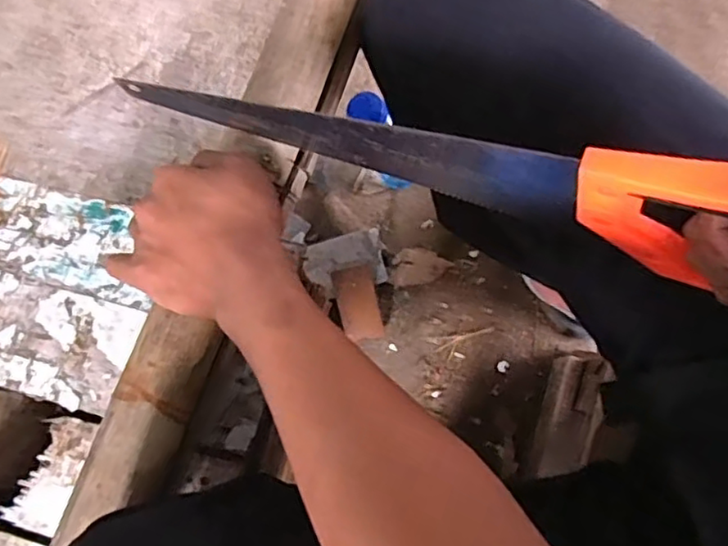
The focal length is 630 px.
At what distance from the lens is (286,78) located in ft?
1.422

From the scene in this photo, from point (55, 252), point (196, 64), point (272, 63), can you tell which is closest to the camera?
point (272, 63)

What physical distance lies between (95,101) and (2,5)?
0.219 metres

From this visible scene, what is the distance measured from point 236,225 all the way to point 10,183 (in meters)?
0.242

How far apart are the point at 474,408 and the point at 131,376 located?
49.5 centimetres

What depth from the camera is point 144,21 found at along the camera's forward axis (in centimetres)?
90.7

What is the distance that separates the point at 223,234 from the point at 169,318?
77 mm

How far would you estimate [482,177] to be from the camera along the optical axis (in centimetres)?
36.6

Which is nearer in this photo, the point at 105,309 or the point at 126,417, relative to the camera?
the point at 126,417

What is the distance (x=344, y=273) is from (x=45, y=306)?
37.0 centimetres

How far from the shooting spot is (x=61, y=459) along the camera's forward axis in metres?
0.458

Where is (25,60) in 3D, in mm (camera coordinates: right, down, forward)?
(-496, -312, 900)

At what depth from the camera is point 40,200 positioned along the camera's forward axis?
1.622ft

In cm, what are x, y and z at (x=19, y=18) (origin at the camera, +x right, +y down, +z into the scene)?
(-51.4, -37.9, 91.2)

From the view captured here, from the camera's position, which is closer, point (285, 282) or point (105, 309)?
point (285, 282)

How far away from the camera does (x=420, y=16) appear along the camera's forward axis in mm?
403

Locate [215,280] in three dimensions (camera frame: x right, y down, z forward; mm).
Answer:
(-89, 4, 373)

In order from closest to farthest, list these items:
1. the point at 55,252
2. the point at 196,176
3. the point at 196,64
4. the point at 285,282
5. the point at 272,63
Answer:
the point at 285,282, the point at 196,176, the point at 272,63, the point at 55,252, the point at 196,64

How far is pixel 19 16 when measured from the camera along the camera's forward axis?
0.912 meters

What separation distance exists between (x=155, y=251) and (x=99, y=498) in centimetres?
15.5

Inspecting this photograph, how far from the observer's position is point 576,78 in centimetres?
40.8

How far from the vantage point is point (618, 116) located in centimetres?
41.1

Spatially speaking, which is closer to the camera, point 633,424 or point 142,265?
point 142,265
